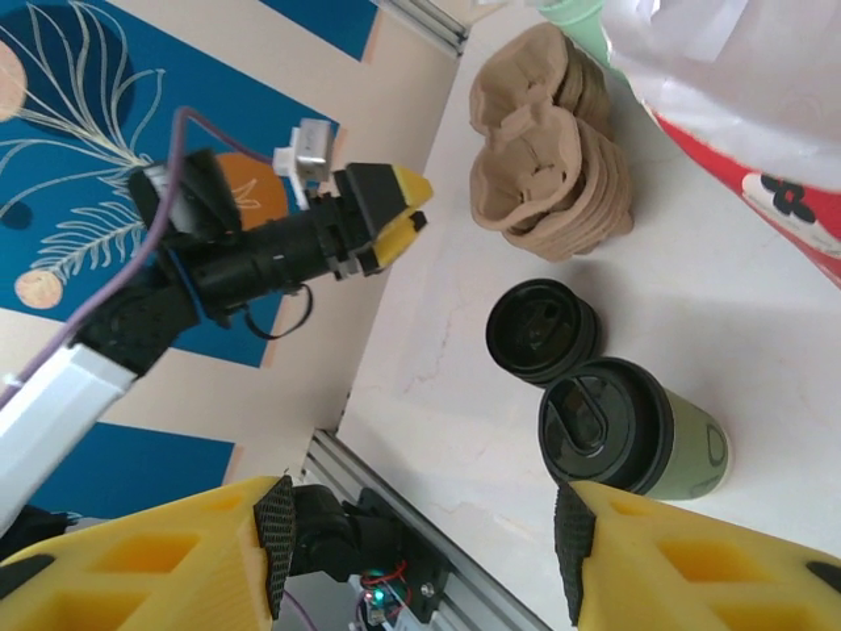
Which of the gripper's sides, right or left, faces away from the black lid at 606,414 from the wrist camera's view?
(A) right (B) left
B

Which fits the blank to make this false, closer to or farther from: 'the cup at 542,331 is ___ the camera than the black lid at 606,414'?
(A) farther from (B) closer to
B

